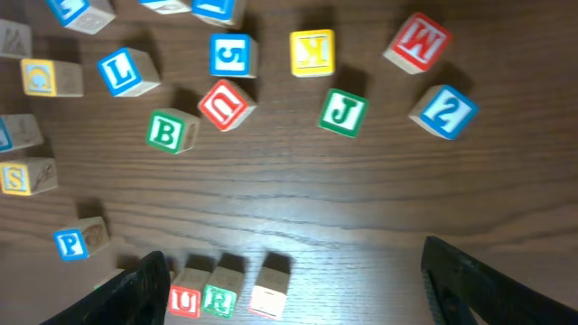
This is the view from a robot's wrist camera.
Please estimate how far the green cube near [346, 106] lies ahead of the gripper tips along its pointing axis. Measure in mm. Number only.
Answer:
142
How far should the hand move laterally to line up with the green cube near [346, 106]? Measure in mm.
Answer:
43 right
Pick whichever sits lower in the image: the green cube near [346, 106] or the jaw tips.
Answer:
The jaw tips
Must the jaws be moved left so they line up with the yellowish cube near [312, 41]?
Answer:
Nope
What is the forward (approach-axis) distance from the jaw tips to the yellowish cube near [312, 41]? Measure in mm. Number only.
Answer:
156
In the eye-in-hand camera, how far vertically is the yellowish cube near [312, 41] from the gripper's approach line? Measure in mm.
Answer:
62 up
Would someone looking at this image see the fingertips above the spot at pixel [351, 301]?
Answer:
Yep
